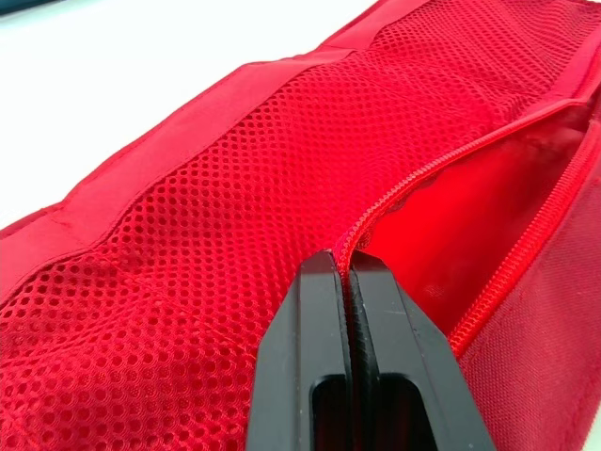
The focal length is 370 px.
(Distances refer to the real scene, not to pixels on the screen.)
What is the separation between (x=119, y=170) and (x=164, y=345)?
0.071 meters

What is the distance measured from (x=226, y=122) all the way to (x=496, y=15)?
5.73 inches

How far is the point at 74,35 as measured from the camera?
0.221 meters

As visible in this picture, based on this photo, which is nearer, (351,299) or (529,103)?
(351,299)

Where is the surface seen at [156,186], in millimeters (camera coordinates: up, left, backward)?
(13, 47, -120)

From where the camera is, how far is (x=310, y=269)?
3.10 inches

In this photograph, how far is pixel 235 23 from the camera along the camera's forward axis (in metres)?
0.223

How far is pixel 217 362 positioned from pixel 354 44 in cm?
15.3

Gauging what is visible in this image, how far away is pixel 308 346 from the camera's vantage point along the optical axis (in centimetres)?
6.1

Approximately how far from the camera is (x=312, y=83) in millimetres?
150

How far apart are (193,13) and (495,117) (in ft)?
0.633

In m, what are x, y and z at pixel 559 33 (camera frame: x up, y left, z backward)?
(0.091, -0.123, -0.173)

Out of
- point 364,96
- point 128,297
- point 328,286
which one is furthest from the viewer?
point 364,96

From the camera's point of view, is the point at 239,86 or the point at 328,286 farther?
the point at 239,86

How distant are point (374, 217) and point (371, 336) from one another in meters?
0.046

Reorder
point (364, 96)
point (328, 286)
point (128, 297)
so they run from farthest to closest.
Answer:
point (364, 96)
point (128, 297)
point (328, 286)

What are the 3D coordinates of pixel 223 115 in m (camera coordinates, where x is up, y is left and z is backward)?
(0.044, 0.031, -0.147)

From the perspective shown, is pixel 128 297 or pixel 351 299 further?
pixel 128 297

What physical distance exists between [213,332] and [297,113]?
0.288 feet

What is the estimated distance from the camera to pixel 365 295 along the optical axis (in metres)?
0.071

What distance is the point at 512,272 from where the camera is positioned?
0.313 feet

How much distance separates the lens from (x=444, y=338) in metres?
0.064

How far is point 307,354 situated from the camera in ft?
0.197
